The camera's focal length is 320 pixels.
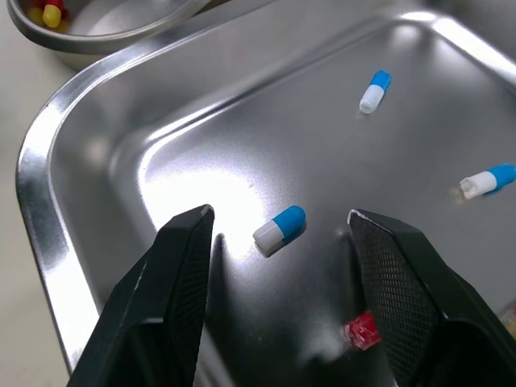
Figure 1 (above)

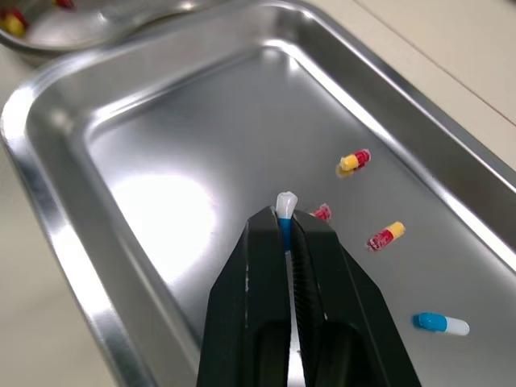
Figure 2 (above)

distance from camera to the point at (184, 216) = 17.2 centimetres
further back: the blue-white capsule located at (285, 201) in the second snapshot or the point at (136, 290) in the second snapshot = The point at (136, 290) in the second snapshot
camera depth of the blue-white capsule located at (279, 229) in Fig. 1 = 10.9 centimetres
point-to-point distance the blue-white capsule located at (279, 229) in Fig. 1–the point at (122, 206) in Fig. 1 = 5.7 centimetres
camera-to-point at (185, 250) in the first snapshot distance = 7.6 centimetres
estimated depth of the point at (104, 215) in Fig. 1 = 10.6 centimetres
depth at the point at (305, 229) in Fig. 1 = 11.4 centimetres
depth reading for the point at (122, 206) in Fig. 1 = 11.3 centimetres
